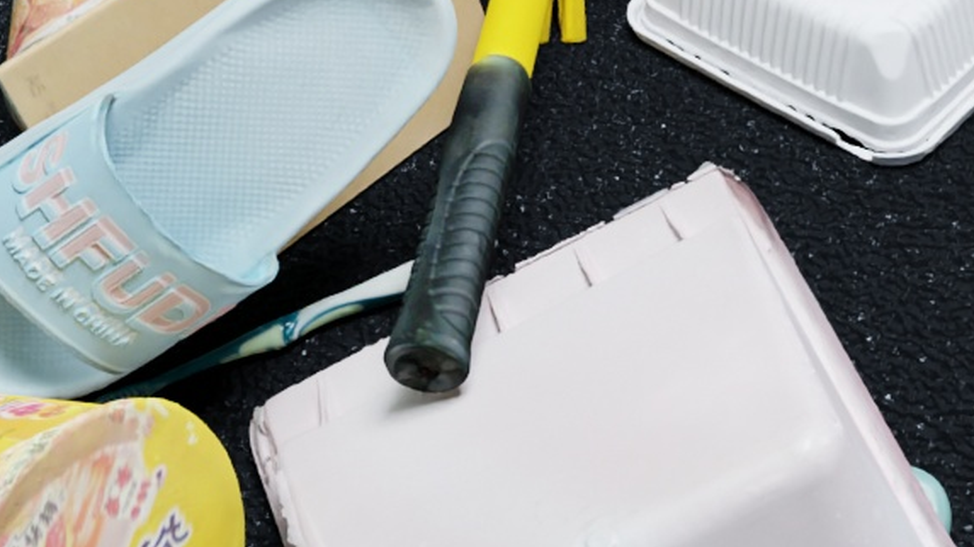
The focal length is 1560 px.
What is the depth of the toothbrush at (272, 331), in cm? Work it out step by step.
Edges: (95, 401), (414, 265)
Real size parallel to the image plane ~ 14.6 cm
Apparent size = sqrt((414 - 95)**2 + (401 - 265)**2) = 347 px
Depth = focal length * real size / apparent size = 1560 * 14.6 / 347 = 65.6 cm
